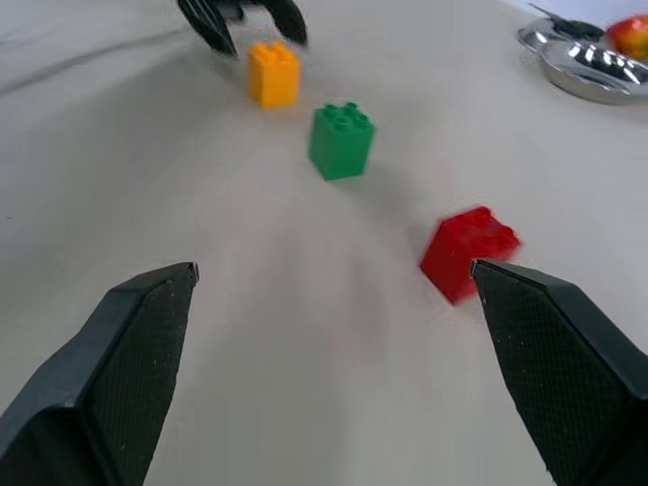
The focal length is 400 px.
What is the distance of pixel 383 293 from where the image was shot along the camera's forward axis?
8.55 inches

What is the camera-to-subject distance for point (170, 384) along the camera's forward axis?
83 mm

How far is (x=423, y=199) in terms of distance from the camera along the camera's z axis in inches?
10.92

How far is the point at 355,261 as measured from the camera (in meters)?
0.231

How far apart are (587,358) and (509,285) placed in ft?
0.083

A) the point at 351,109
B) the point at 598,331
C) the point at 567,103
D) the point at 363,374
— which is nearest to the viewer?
the point at 598,331

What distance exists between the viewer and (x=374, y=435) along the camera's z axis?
16.2cm

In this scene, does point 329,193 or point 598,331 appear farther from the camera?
point 329,193

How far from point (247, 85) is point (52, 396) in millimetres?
338

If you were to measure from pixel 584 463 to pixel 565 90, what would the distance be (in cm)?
50.7

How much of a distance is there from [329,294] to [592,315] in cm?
15.1

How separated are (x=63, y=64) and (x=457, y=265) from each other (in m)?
0.352

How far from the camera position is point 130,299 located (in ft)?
0.233

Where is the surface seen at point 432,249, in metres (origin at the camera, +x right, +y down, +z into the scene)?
(0.061, 0.004, 0.214)

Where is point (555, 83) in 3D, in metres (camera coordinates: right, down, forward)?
(0.277, -0.185, 0.462)

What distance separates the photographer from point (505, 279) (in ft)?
0.285

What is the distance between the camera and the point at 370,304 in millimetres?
211

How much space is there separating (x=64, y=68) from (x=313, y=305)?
0.985 feet

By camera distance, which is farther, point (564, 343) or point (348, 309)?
point (348, 309)

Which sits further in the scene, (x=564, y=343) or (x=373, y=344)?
(x=373, y=344)

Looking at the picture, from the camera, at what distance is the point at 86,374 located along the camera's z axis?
0.057 meters

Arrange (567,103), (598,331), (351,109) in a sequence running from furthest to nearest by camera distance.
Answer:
(567,103), (351,109), (598,331)

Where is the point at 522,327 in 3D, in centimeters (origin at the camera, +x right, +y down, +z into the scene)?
(4.1, 1.7, 7.9)
